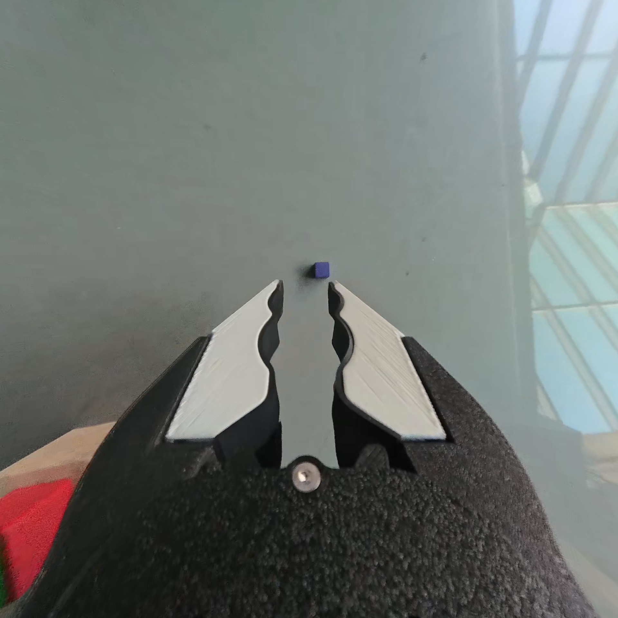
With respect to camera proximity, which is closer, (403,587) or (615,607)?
(403,587)

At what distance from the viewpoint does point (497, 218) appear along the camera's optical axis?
196mm

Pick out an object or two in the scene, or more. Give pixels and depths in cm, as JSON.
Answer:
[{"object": "tiny dark-blue cube", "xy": [321, 269], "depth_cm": 17.7}]

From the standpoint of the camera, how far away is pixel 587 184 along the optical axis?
19.9 cm

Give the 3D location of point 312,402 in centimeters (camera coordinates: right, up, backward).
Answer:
(0.2, -6.8, -19.0)

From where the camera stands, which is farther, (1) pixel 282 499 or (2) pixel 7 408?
(2) pixel 7 408

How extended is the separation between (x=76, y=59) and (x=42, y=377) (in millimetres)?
217

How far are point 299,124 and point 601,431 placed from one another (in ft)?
1.08

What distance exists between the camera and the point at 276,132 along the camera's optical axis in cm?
18.5

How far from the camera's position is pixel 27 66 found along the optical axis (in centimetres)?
17.4

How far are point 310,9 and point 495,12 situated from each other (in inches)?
5.46

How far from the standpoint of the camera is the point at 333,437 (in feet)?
0.63

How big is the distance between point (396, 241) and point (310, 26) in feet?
0.54

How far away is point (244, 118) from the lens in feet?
0.60

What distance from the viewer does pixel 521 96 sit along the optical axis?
0.20m

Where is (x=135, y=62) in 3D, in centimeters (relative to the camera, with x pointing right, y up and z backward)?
(-11.9, 17.0, -17.8)

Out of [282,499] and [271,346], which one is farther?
[271,346]

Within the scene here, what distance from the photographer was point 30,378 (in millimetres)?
177
